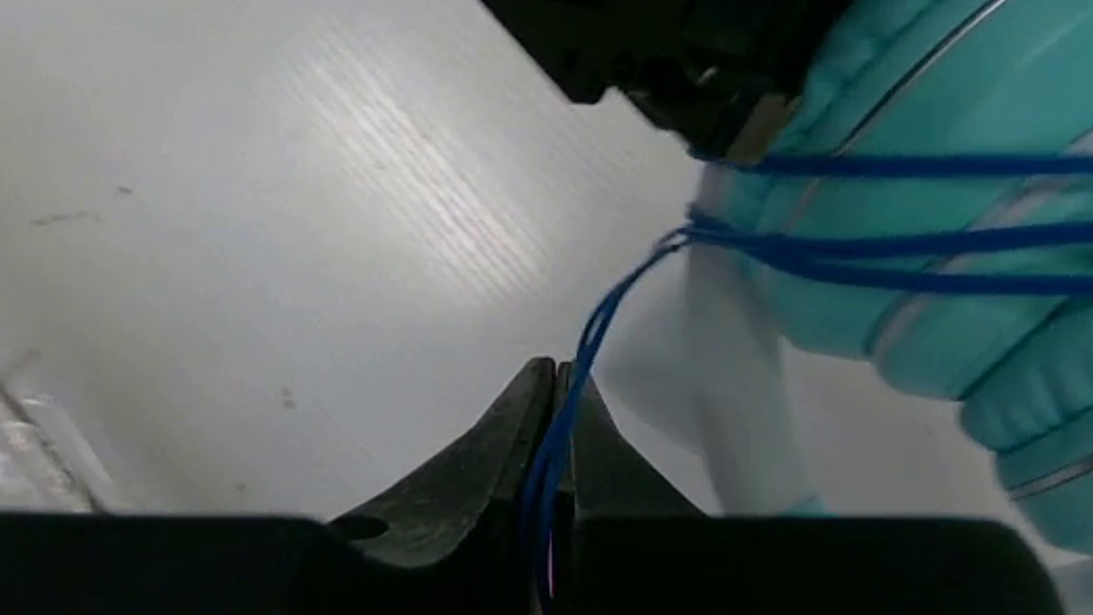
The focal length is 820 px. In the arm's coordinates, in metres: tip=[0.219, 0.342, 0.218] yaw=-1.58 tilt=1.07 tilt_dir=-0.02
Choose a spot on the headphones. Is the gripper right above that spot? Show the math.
Headphones: at (1058, 17)
Going straight down, the gripper lands at: (571, 413)
Offset right in the image ≈ 0.065 m
Offset up in the image ≈ 0.041 m
Image right, in the arm's axes = (cos(yaw), sin(yaw)) = (cos(-1.58), sin(-1.58)) = (-0.009, -1.000)
Image up, in the arm's axes = (-sin(yaw), cos(yaw)) = (1.000, -0.009)
Move = offset right * image right + offset up * image up = 0.065 * (-0.009, -1.000) + 0.041 * (1.000, -0.009) = (0.040, -0.065) m
Goal = tip + move = (0.219, 0.342) + (0.040, -0.065) = (0.259, 0.277) m
Length of the move = sqrt(0.040^2 + (-0.065)^2) = 0.076 m
Lined up (within 0.02 m)? 0.076 >= 0.02, so no
